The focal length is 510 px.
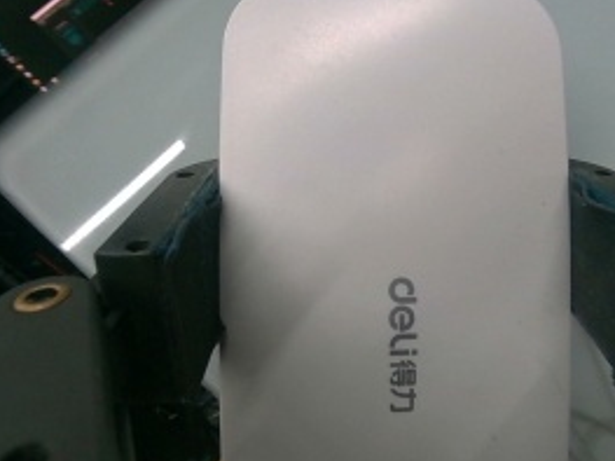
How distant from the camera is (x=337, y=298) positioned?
0.098 m

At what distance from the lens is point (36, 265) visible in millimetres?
1727

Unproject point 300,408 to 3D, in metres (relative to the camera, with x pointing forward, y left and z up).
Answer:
(0.098, 0.001, -0.034)

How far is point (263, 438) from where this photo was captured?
9.8 cm

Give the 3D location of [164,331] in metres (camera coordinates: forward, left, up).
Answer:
(0.078, 0.021, -0.015)

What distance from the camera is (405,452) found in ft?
0.316

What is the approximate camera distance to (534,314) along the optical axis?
9.6 centimetres

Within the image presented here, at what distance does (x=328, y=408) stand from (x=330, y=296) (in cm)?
2.1

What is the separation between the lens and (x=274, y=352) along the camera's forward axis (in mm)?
98

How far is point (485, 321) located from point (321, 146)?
4.7 centimetres

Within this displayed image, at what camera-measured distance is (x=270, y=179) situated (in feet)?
0.329

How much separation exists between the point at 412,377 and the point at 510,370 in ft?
0.064

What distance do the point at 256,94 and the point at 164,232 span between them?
0.037m

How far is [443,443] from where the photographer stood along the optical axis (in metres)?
0.096

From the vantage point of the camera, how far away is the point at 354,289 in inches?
3.85

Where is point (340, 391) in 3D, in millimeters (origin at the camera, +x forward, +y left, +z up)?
(97, -6, -31)

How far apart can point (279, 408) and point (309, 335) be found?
0.015m
